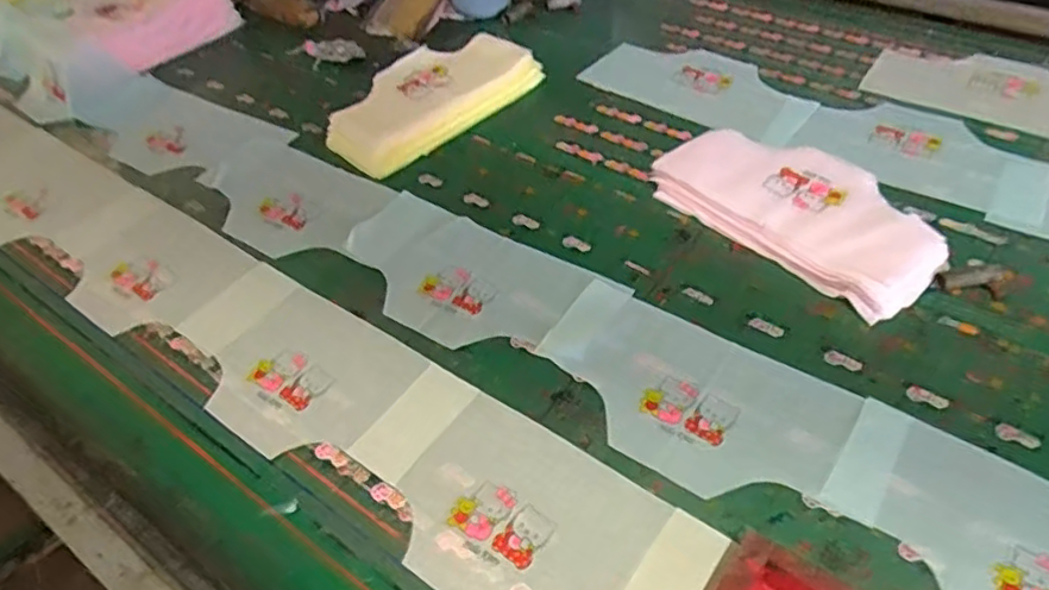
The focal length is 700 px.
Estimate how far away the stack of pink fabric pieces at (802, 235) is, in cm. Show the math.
Opposite edges: (684, 142), (929, 286)
True size ≈ 32.6 cm
Size in the image = √((929 - 684)² + (286 - 142)²) = 284 px
Distance = focal length × true size / size in the image = 700 × 32.6 / 284 = 80.4 cm
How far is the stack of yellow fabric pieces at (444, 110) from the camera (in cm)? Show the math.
Opposite edges: (336, 153), (516, 44)
True size ≈ 30.1 cm
Size in the image = √((516 - 336)² + (153 - 44)²) = 210 px
Distance = focal length × true size / size in the image = 700 × 30.1 / 210 = 100.3 cm
